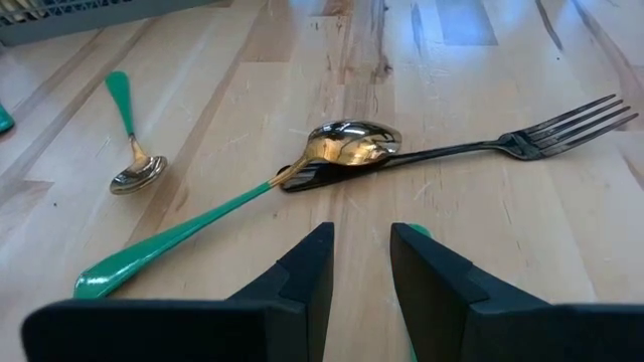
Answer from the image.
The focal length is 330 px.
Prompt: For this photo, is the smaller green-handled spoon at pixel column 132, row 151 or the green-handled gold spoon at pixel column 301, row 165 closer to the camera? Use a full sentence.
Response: Comparing the smaller green-handled spoon at pixel column 132, row 151 with the green-handled gold spoon at pixel column 301, row 165, the nearer to the camera is the green-handled gold spoon.

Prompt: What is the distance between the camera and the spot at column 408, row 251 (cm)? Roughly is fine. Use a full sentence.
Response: The estimated depth of the spot at column 408, row 251 from the camera is 8 cm.

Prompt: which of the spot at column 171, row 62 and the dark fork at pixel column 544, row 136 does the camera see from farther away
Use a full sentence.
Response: Out of the spot at column 171, row 62 and the dark fork at pixel column 544, row 136, the one further from the camera is the spot at column 171, row 62.

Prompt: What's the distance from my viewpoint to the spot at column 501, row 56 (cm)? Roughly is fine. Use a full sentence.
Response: The spot at column 501, row 56 sits 26 cm from the camera.

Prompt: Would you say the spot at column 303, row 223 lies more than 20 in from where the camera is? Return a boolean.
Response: False

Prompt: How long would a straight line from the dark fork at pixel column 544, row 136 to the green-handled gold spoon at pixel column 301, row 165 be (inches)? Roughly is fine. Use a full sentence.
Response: A string stretched from the dark fork at pixel column 544, row 136 to the green-handled gold spoon at pixel column 301, row 165 would measure 6 in.

